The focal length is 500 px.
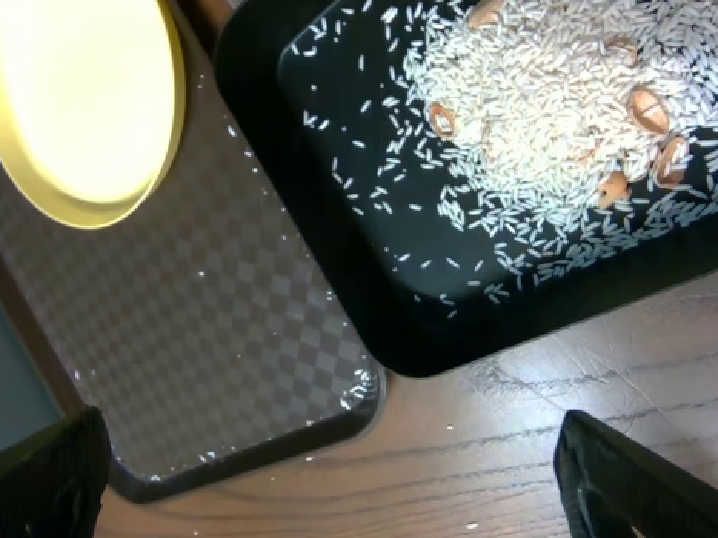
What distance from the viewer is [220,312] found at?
0.316 meters

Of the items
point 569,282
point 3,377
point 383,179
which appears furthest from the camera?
point 3,377

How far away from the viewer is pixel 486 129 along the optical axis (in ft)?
0.732

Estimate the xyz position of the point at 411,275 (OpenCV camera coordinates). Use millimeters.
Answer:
(26, 4, 259)

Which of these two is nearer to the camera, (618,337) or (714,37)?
(714,37)

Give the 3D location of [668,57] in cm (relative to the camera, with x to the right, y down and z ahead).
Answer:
(11.4, -7.8, 19.1)

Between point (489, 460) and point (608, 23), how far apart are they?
0.211 metres

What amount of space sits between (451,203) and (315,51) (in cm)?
10.1

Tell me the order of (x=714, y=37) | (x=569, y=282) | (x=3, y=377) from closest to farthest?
(x=714, y=37) < (x=569, y=282) < (x=3, y=377)

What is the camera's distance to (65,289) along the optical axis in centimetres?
37.6

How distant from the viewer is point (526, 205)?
0.226 meters

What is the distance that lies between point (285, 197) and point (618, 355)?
0.172 m

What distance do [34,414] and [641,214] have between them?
44.8cm

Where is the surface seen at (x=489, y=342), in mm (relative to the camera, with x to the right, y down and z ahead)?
(58, 33, 227)

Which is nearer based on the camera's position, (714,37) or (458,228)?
(714,37)

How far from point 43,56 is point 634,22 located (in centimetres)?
34.0

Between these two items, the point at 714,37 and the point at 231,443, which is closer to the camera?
the point at 714,37

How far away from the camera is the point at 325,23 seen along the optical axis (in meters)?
0.242

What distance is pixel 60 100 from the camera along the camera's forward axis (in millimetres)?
322

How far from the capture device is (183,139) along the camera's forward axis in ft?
0.958

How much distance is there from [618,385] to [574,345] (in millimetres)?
26

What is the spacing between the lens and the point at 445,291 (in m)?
0.253

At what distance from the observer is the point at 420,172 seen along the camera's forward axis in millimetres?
242
